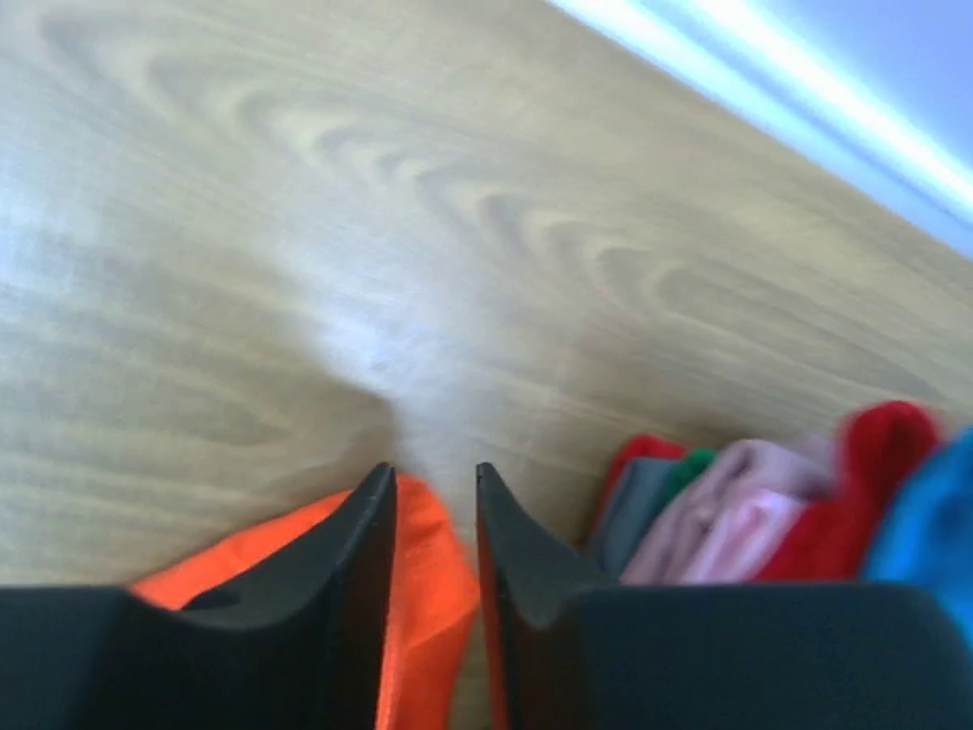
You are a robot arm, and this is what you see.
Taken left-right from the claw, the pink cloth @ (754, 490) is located 3 inches right.
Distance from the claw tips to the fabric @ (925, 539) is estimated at 4 inches.
